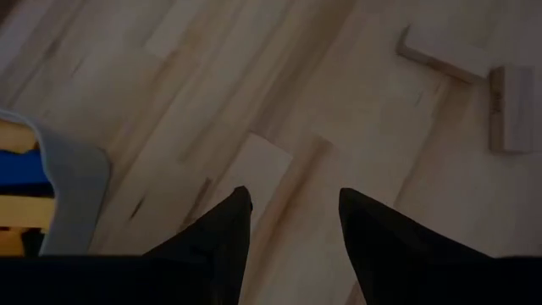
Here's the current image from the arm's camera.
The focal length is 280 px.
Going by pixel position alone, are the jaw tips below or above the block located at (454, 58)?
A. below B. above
A
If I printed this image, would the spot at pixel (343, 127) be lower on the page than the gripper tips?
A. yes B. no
B
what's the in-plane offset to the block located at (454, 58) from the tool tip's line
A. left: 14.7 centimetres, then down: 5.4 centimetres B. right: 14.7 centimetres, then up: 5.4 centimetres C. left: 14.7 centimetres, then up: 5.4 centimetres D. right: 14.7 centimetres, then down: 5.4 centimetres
B
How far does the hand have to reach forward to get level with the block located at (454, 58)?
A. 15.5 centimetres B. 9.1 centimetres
A
